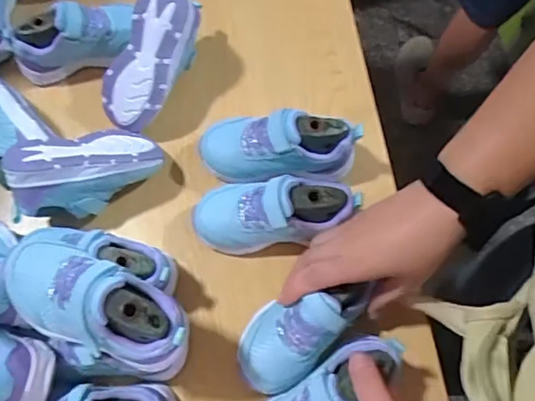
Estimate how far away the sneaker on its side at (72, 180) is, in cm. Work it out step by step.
Opposite edges: (3, 181), (164, 160)
Physical size across the line of sight ≈ 16.3 cm
Size in the image = √((164 − 3)² + (181 − 160)²) = 162 px
Focal length ≈ 550 px
Depth = focal length × physical size ÷ size in the image = 550 × 16.3 ÷ 162 = 55.3 cm
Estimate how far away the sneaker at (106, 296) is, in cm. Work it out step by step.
Opposite edges: (8, 257), (182, 369)
Physical size across the line of sight ≈ 15.8 cm
Size in the image = √((182 − 8)² + (369 − 257)²) = 207 px
Depth = focal length × physical size ÷ size in the image = 550 × 15.8 ÷ 207 = 42.0 cm
